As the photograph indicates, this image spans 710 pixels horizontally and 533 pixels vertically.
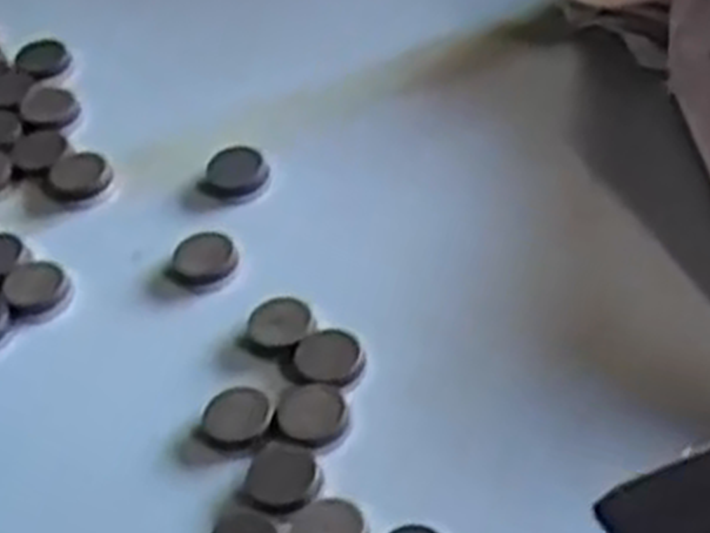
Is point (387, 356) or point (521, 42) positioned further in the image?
point (521, 42)

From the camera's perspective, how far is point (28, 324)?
666mm

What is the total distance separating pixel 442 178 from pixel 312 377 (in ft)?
0.474

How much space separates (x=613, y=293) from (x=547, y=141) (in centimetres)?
11.5

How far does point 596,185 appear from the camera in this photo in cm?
65.6

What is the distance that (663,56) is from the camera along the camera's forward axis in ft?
2.428

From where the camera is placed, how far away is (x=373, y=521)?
21.17 inches

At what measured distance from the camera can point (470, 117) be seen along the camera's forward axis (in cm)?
71.1

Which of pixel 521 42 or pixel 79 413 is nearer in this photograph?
pixel 79 413

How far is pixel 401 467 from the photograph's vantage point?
0.555 metres

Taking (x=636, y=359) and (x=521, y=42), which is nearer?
(x=636, y=359)

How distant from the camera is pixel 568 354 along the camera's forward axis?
590mm

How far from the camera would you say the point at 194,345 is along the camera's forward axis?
643mm

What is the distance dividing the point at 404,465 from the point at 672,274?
0.173m

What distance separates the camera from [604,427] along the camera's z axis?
1.805 ft

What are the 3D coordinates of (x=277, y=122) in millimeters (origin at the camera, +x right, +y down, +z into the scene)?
(-43, -82, 739)

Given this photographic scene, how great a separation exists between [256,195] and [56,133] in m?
0.135

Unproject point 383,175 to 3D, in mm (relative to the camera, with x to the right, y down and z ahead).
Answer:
(17, -50, 688)

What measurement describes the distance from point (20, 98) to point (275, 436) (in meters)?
0.314

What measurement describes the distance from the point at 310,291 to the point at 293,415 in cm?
8.2

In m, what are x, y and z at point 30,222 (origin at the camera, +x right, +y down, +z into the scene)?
(-0.178, -0.023, 0.721)
